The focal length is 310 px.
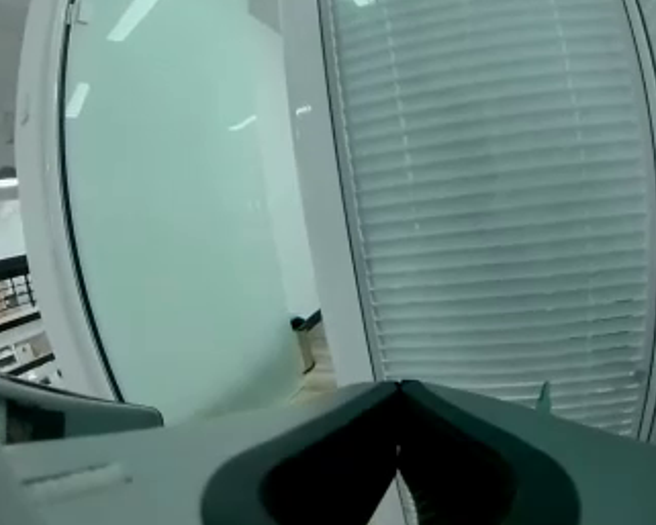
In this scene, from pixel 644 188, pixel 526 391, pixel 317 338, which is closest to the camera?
pixel 644 188

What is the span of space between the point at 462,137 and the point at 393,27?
17.8 cm

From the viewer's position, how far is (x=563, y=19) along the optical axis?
23.5 centimetres

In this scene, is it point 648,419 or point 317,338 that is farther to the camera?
point 317,338

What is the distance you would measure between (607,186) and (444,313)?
269 millimetres

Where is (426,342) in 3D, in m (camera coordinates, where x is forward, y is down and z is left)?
(0.417, 0.115, -0.134)

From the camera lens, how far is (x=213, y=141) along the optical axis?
1340mm

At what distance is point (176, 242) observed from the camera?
1197 millimetres

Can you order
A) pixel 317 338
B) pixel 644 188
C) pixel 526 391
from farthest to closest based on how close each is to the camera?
pixel 317 338
pixel 526 391
pixel 644 188

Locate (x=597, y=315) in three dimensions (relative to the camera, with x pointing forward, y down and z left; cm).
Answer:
(30.2, 7.8, -34.0)

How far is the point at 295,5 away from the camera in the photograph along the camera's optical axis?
1.183 feet

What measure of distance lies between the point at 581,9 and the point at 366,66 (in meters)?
0.290

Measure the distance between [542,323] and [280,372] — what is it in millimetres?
1479

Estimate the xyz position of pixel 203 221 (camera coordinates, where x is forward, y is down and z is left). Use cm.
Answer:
(130.2, -16.3, 52.5)

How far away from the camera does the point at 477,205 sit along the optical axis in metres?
0.345

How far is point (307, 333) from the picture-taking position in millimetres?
1886

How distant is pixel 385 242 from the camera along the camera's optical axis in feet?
1.341

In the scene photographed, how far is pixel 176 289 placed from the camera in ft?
3.915

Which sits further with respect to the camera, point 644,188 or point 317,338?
point 317,338

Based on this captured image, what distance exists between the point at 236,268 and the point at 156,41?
1.016m

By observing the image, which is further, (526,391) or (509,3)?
(526,391)

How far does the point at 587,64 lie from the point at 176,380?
1438mm

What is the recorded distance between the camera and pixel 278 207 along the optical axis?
68.46 inches
